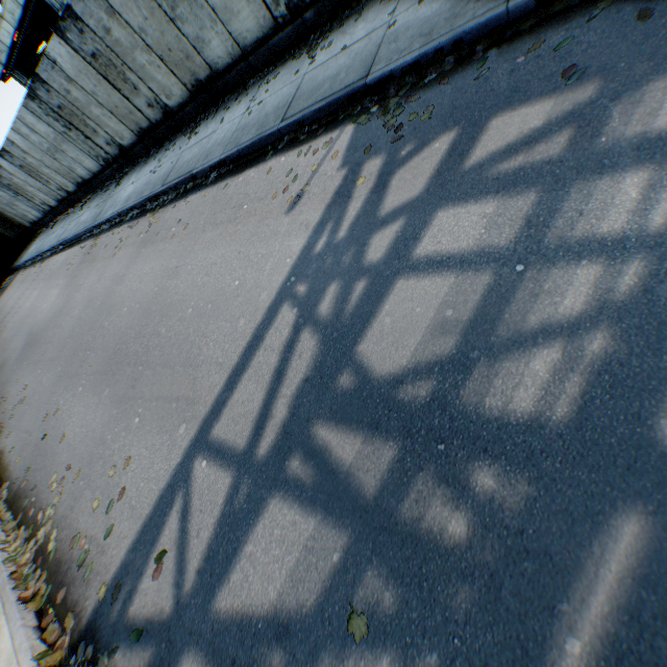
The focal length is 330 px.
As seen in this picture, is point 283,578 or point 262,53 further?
point 262,53

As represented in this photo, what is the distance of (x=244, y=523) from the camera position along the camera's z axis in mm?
2773

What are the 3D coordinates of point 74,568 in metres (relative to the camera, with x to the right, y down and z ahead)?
(-2.98, 2.70, 3.84)

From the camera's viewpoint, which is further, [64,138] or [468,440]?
[64,138]

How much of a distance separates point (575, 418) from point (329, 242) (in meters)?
2.89

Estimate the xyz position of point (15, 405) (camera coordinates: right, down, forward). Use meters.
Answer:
(-7.89, 1.80, 8.27)

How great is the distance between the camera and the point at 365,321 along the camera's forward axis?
3016 millimetres

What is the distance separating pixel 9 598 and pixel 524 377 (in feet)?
19.9

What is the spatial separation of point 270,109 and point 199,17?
3.30 meters

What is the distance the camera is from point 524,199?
2.64 metres

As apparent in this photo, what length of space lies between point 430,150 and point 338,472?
11.0ft

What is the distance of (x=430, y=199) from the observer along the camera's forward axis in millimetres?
3240

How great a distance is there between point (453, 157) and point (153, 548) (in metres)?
4.84

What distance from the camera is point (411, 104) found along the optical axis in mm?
4199

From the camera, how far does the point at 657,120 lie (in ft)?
7.63

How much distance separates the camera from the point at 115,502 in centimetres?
396

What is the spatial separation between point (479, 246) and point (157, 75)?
36.1ft

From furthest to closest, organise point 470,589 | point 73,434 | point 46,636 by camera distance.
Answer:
1. point 73,434
2. point 46,636
3. point 470,589

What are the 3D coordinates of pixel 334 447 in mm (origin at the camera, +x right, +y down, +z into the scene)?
(4, 894, 2613)

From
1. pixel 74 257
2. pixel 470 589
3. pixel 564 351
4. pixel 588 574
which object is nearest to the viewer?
pixel 588 574

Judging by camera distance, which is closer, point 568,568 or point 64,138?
point 568,568

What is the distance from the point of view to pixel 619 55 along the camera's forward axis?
2.75 m

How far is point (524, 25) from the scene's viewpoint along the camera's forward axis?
11.8ft
